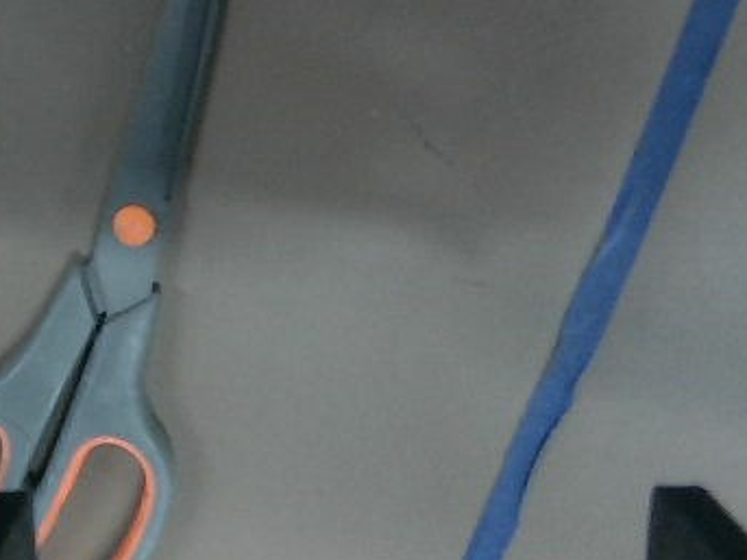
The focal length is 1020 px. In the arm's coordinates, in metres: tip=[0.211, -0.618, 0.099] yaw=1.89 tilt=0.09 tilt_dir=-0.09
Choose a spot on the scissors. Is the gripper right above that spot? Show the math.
Scissors: pixel (64, 399)
Where the gripper would land: (337, 301)
Gap right in the picture: about -0.068 m
Gap up in the picture: about -0.023 m
Picture right, in the arm's axes = (cos(yaw), sin(yaw)) = (cos(1.89), sin(1.89)) = (-0.314, 0.949)
Picture up, in the arm's axes = (-sin(yaw), cos(yaw)) = (-0.949, -0.314)
Move = gap right * picture right + gap up * picture up = -0.068 * (-0.314, 0.949) + (-0.023) * (-0.949, -0.314) = (0.043, -0.057) m
Target = tip + move = (0.211, -0.618) + (0.043, -0.057) = (0.254, -0.675) m
Length of the move = sqrt(0.043^2 + (-0.057)^2) = 0.071 m
Lined up (within 0.02 m)? 0.071 >= 0.02, so no
